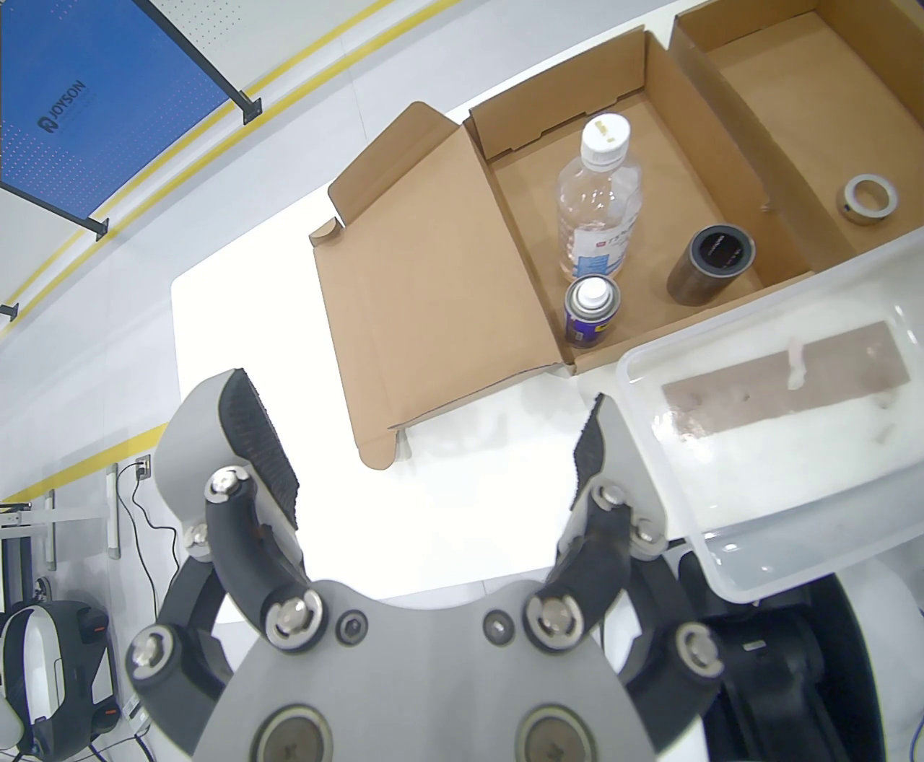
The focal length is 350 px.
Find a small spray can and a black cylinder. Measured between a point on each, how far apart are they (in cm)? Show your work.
Small spray can: at (590, 312), depth ~ 28.4 cm
Black cylinder: at (710, 263), depth ~ 30.7 cm
Gap in the image plane ~ 13.5 cm
Depth gap = 30.7 - 28.4 = 2.3 cm
Straight-line distance = sqrt(gap in the image plane**2 + depth gap**2) = sqrt(13.5**2 + 2.3**2) = 13.7 cm
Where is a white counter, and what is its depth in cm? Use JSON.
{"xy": [238, 326], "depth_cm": 55.2}
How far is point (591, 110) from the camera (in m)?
0.40
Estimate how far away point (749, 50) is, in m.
0.35
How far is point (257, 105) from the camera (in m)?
1.91
